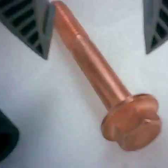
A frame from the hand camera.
Along the camera's viewing axis, the surface at (3, 38) is 141 mm out.
The range from the camera to the surface at (5, 71) is 154 mm.
The surface at (4, 71) appears at a camera distance of 154 mm.
Of the surface at (23, 122) and the surface at (52, 80), the one nearer the lens is the surface at (52, 80).
The surface at (0, 45) lies at roughly 143 mm from the camera.
